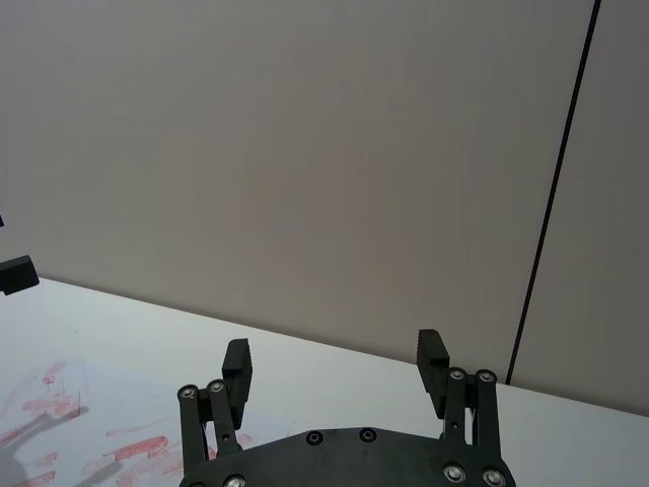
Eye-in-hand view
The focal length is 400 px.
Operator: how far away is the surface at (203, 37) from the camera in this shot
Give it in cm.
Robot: About 43.3 centimeters.
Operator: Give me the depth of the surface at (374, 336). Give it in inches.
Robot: About 18.9 inches.
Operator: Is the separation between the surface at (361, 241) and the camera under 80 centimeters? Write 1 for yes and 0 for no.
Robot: 1
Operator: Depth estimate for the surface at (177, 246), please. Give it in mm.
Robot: About 518 millimeters.
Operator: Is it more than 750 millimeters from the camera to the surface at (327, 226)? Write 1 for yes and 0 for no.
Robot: 0
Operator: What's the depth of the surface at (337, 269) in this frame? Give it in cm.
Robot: About 46.7 centimeters.
